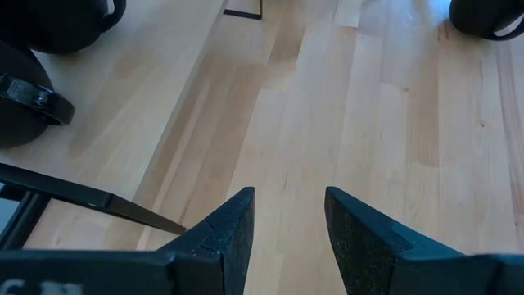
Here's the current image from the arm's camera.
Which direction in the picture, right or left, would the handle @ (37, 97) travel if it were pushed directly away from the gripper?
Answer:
Left.
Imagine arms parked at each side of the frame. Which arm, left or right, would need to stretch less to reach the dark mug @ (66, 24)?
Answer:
Left.
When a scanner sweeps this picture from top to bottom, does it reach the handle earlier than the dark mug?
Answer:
No.
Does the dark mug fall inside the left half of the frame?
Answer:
Yes.
